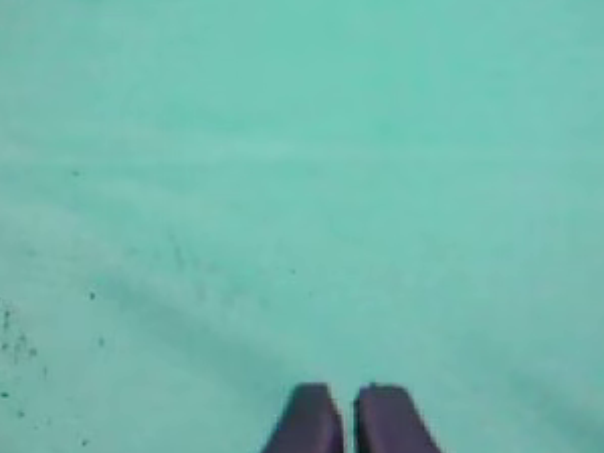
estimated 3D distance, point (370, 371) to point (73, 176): 15 centimeters
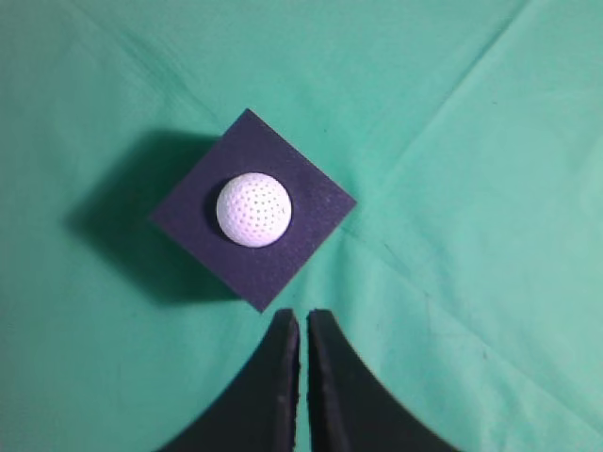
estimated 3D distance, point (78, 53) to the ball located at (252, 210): 21 centimeters
